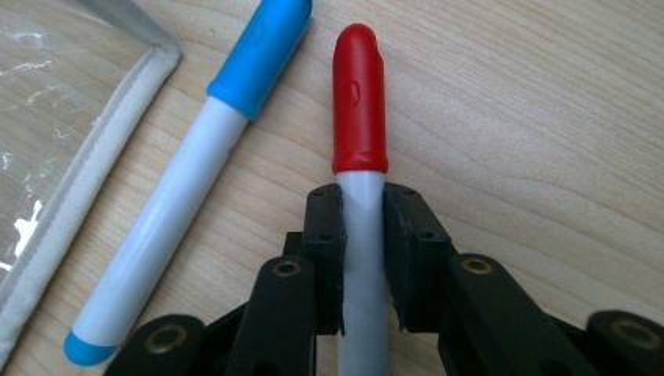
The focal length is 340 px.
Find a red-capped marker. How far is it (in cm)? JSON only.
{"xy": [360, 159], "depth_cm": 8.5}
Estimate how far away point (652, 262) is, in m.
0.107
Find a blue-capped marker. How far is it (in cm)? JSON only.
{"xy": [238, 90], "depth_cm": 10.4}
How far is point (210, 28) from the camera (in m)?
0.122
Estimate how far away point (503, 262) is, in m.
0.109
